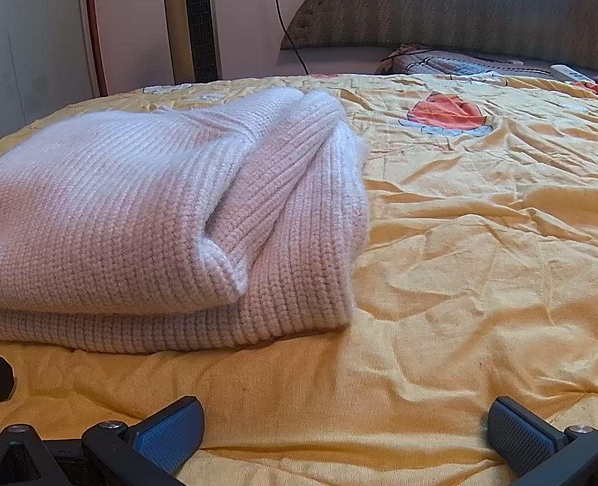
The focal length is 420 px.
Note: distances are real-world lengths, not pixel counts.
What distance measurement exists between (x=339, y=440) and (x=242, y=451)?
0.106ft

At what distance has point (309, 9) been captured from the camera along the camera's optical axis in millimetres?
1320

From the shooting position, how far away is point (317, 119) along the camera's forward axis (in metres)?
0.207

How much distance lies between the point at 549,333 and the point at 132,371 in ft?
0.562

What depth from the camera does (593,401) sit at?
12.2cm

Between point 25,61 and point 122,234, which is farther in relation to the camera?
point 25,61

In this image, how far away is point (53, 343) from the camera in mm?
166

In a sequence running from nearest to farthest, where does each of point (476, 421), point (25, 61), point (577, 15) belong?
point (476, 421) → point (25, 61) → point (577, 15)

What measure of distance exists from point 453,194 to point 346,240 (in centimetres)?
14.0

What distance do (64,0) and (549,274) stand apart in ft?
5.449

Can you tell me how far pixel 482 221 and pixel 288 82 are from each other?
1.772 ft

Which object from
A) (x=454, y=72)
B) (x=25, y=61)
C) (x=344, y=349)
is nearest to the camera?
(x=344, y=349)

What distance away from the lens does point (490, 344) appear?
15.4 cm

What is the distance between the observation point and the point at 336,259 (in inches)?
6.08

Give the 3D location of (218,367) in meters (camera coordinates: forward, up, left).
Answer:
(0.155, -0.046, 0.031)

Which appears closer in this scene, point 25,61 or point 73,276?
point 73,276

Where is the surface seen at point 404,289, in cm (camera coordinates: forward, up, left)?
(18.8, -2.1, -4.7)

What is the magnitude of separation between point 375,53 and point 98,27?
1063 mm

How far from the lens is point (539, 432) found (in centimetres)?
8.5

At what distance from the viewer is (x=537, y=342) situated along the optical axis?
0.150 m

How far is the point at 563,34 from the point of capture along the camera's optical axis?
123.4cm

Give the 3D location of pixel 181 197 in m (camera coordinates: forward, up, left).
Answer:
(0.145, 0.016, 0.041)

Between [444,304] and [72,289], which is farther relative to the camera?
[444,304]
